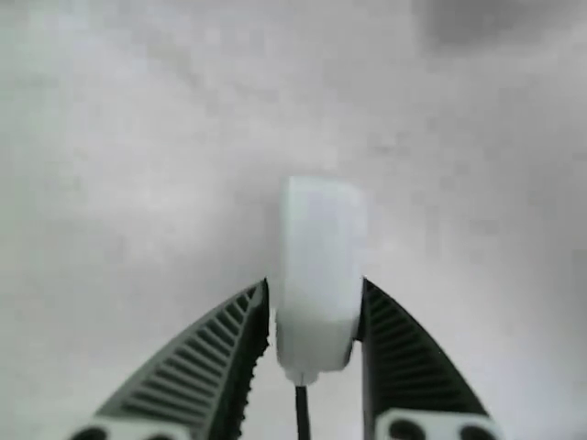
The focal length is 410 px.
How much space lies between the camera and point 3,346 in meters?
0.15

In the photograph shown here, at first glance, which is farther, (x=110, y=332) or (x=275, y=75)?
(x=110, y=332)

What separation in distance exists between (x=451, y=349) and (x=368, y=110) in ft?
0.33

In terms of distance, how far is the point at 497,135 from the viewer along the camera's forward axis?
0.12m

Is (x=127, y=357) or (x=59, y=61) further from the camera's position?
(x=127, y=357)

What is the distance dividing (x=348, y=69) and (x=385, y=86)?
12mm

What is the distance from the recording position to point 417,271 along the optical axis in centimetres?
14.2

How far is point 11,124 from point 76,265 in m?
0.05

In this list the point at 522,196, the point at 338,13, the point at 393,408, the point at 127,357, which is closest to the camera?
the point at 393,408

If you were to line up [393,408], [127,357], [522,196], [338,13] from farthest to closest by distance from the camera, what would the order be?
1. [127,357]
2. [522,196]
3. [338,13]
4. [393,408]

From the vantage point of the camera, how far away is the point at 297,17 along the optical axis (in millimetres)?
104

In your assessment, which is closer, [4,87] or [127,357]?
[4,87]

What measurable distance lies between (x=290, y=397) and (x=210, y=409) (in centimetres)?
9.4

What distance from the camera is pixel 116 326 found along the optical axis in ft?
0.48

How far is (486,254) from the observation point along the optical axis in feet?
0.46

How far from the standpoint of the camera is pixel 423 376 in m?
0.09

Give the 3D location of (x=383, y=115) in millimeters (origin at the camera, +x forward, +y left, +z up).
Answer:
(117, -25, 29)

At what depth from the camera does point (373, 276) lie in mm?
142

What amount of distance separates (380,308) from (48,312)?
11.1cm

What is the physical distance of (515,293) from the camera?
14.9cm

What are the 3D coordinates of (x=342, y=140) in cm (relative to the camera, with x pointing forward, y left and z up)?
(12.0, -1.4, 2.3)

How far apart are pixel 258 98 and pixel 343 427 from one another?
0.460 ft

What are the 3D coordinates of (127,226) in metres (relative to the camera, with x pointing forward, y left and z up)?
(0.128, 0.052, -0.002)
